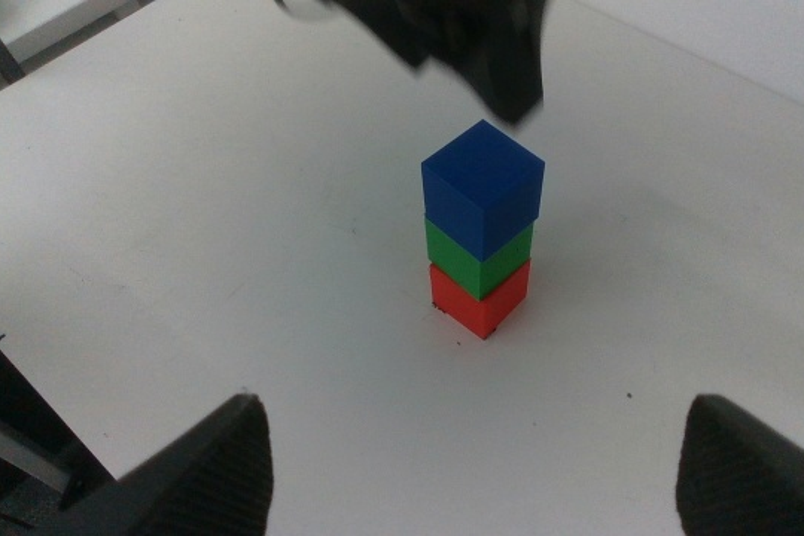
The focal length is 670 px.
The left/right gap between the gripper fingers and the green cube at <477, 274> measures 0.015 m to the right.
Relative to my fingers, the blue cube at <484, 173> is on my right.
Only counting the approach direction, the blue cube at <484, 173> is forward of the fingertip plane by 0.262 m.
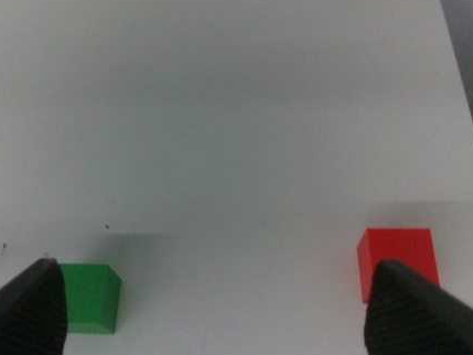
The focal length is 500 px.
The left/right gap between the gripper fingers and the green cube at <92, 280> measures 0.086 m to the left.
Relative to my fingers, the red cube at <405, 245> is on my right.
Only counting the approach direction, the red cube at <405, 245> is forward of the fingertip plane by 0.246 m.
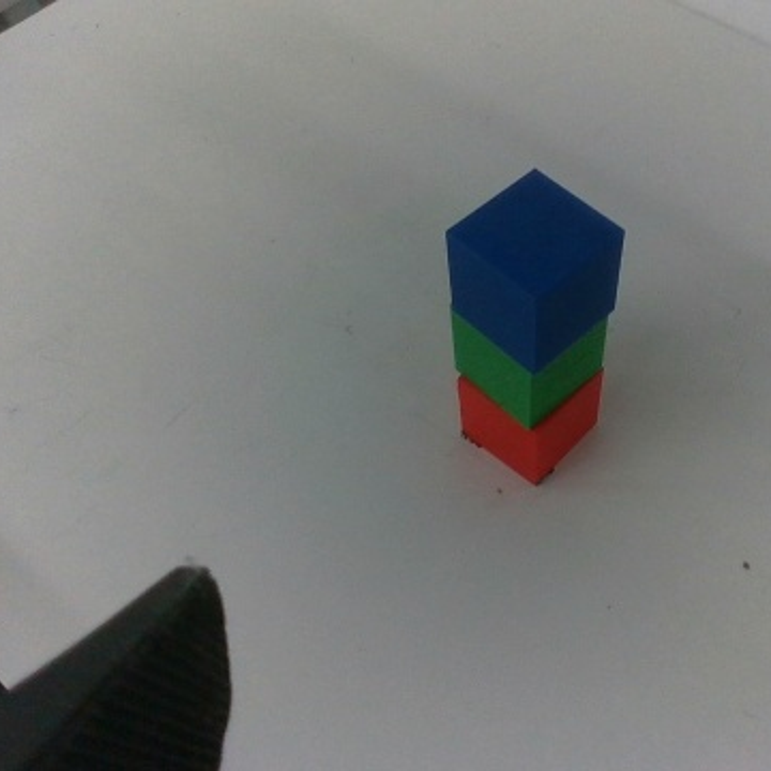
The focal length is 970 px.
The left/right gap between the gripper fingers and the blue cube at <534, 247> measures 0.017 m to the right.
Relative to my fingers, the green cube at <527, 395> is on my right.
Only counting the approach direction, the green cube at <527, 395> is forward of the fingertip plane by 0.280 m.
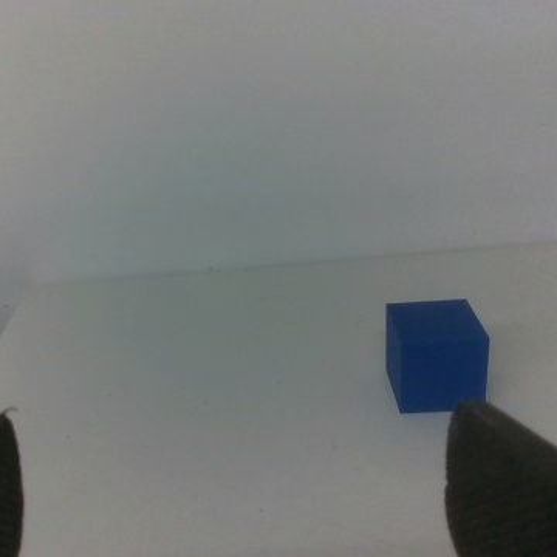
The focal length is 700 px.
The left/right gap between the gripper fingers and the blue cube measures 0.126 m to the right.
Only counting the approach direction, the blue cube is forward of the fingertip plane by 0.266 m.
